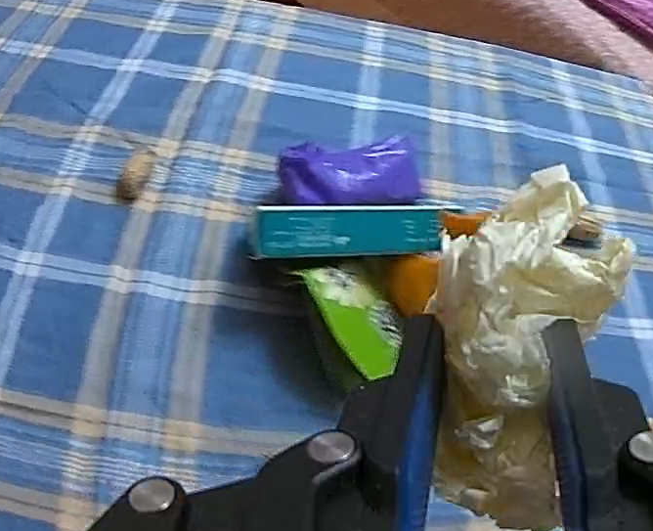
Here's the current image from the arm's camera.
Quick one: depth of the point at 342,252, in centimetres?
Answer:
24.1 cm
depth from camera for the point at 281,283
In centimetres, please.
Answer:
27.3 cm
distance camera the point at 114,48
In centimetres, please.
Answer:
35.3 cm
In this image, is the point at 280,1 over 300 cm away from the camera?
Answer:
No
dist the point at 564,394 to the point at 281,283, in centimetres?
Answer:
19.4 cm
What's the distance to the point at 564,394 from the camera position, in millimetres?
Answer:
88 mm
